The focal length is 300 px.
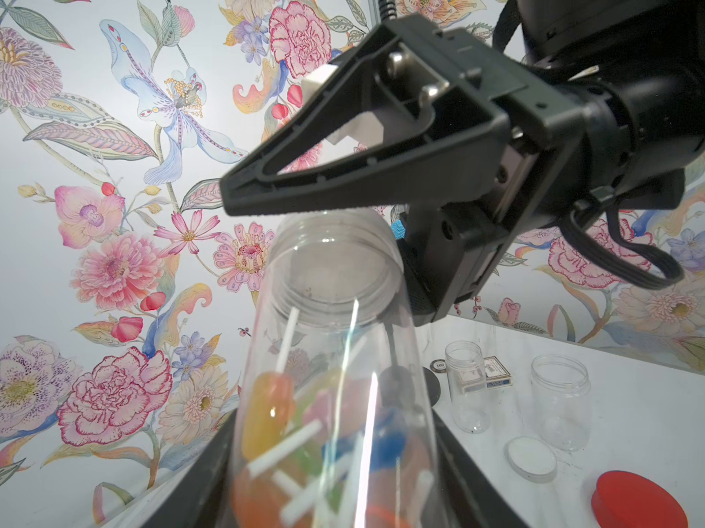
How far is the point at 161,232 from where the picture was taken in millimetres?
494

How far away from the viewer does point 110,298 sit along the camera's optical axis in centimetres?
45.0

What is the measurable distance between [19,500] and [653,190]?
73.4 centimetres

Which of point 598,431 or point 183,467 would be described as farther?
point 183,467

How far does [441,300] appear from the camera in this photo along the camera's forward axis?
0.436 ft

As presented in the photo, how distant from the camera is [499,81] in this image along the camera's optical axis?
88mm

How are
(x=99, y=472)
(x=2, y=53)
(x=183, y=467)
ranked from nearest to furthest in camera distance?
1. (x=2, y=53)
2. (x=99, y=472)
3. (x=183, y=467)

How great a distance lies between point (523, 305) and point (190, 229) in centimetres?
76.2

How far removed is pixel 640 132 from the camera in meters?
0.11

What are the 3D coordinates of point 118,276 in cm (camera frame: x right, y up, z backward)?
(-37.9, -1.9, -45.5)

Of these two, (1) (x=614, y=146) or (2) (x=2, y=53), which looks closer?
(1) (x=614, y=146)

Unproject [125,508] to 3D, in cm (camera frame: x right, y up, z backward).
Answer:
(-37.6, -37.9, -47.2)

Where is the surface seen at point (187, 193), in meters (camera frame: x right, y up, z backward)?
(-0.302, 0.121, -0.518)

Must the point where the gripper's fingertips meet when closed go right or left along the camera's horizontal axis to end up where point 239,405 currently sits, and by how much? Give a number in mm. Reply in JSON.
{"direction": "left", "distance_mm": 25}

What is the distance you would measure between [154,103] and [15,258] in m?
0.30

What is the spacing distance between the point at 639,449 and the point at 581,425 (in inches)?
2.31

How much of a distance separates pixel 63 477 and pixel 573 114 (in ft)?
2.26

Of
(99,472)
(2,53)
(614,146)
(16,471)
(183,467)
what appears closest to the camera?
(614,146)

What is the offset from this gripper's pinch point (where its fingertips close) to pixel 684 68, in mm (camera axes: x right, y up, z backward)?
(130, 117, -21)

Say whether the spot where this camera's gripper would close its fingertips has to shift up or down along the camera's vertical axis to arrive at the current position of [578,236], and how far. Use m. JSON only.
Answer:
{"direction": "up", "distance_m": 0.059}

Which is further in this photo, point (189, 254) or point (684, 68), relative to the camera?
point (189, 254)

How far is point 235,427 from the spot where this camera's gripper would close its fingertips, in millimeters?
32

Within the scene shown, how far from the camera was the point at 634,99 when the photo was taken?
4.47 inches

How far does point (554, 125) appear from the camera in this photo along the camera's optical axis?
0.08 meters

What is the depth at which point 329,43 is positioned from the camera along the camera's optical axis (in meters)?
0.71

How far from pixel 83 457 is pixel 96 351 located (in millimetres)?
153

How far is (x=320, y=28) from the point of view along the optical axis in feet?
2.27
